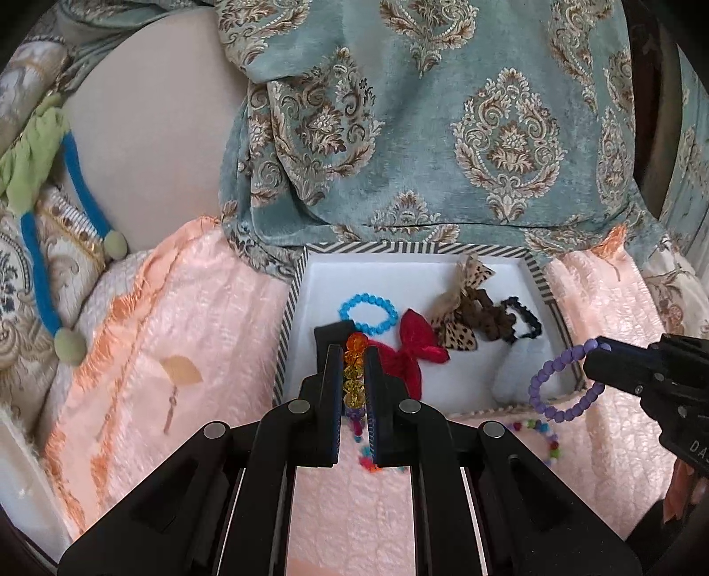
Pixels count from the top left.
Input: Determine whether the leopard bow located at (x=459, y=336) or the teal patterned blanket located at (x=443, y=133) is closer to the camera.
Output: The leopard bow
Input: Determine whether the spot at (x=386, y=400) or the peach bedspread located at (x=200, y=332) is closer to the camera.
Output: The spot at (x=386, y=400)
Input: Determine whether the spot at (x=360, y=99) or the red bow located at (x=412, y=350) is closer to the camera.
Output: The red bow located at (x=412, y=350)
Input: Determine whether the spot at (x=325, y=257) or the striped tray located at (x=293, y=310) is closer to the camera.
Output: The striped tray located at (x=293, y=310)
